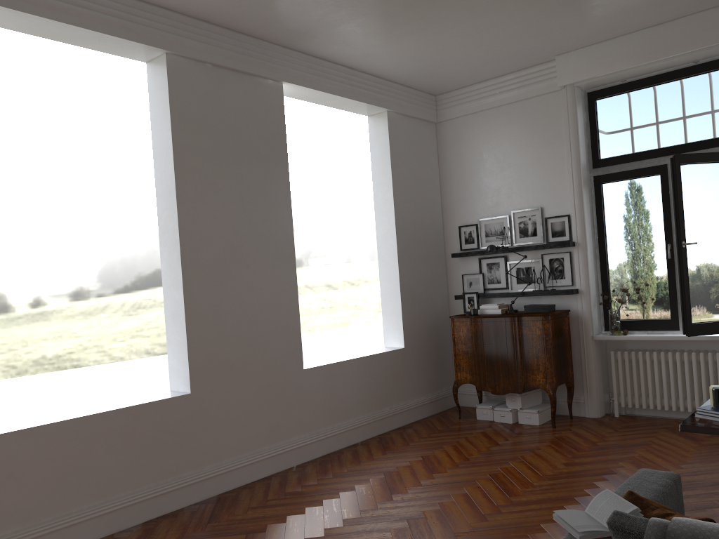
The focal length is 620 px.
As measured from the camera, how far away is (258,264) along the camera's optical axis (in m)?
5.67

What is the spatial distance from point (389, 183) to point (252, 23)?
2.51m

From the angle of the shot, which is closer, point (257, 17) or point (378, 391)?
point (257, 17)

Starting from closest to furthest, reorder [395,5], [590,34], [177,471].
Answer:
[177,471]
[395,5]
[590,34]

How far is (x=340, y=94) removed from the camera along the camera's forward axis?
659cm

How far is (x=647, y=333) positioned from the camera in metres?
6.72

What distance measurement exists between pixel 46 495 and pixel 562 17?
580 cm

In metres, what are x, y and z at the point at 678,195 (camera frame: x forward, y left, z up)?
(5.94, -3.04, 0.84)

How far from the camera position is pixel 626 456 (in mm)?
5396

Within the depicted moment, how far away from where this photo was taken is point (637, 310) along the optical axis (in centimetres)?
678

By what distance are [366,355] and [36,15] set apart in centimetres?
429

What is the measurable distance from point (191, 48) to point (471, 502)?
168 inches

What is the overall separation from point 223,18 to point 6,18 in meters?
1.68

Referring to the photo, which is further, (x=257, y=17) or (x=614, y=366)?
(x=614, y=366)

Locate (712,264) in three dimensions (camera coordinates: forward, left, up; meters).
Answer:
(6.00, -3.40, 0.18)

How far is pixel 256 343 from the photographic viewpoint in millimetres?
5597

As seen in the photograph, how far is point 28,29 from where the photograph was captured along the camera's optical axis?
14.6ft

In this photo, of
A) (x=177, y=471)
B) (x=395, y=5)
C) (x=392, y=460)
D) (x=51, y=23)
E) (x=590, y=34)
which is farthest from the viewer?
(x=590, y=34)

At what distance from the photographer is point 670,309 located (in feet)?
21.5

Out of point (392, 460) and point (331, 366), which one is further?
point (331, 366)

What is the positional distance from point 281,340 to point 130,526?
2013mm

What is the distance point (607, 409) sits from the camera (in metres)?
7.04

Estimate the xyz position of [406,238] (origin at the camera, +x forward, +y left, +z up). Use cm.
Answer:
(741, -56, 53)
